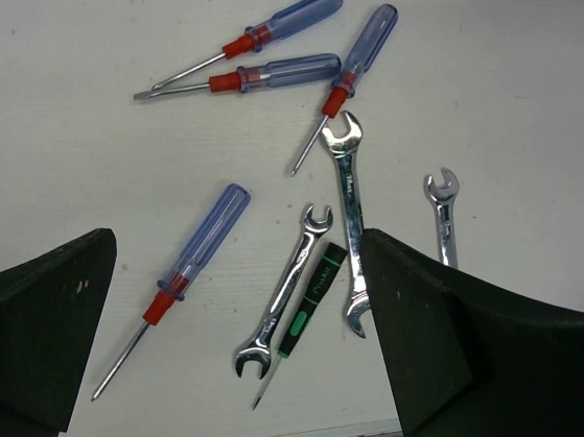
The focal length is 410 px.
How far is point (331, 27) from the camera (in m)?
0.327
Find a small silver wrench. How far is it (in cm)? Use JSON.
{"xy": [257, 348], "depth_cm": 31.9}
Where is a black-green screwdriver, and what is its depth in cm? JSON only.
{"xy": [331, 260], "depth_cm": 31.6}
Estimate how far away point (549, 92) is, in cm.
35.9
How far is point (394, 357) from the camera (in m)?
0.115
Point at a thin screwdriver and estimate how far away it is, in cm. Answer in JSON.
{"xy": [230, 207], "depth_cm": 30.2}
